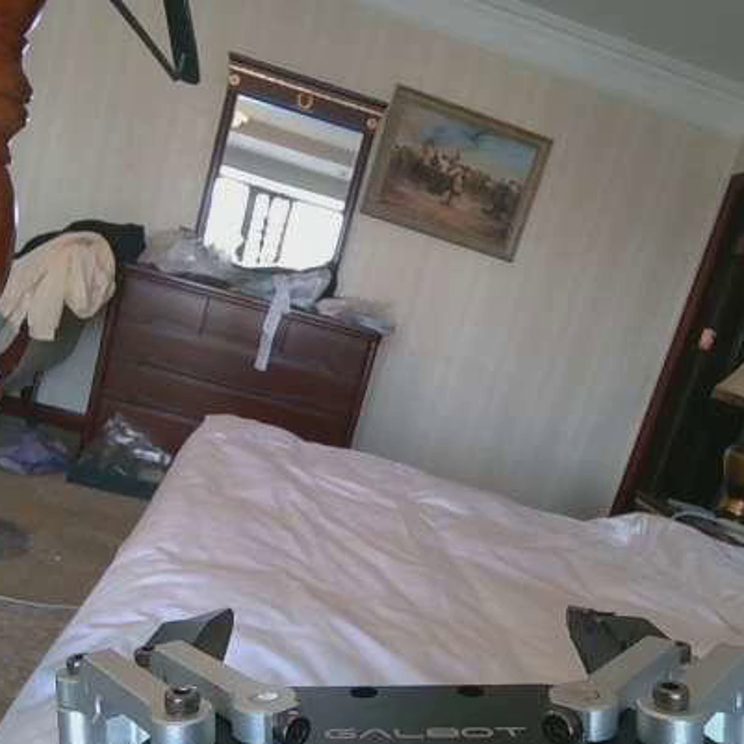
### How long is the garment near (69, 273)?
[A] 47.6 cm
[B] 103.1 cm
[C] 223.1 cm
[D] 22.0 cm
A

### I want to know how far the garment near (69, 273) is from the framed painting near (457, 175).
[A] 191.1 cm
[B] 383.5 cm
A

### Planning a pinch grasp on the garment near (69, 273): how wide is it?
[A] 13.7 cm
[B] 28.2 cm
B

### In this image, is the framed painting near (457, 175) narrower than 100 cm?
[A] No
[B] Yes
B

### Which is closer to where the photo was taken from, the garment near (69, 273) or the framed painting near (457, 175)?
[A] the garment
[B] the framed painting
A

